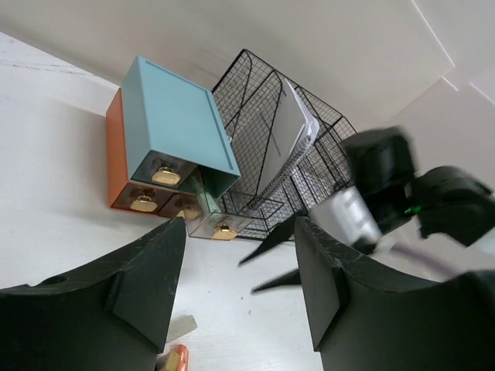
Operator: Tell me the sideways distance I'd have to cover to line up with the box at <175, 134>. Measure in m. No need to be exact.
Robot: My estimate is 0.10 m to the left.
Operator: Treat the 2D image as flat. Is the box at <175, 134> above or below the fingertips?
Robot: The box at <175, 134> appears above the fingertips in the 2D image.
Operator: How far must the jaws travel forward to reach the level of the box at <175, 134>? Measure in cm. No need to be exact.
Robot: I'd say 27 cm.
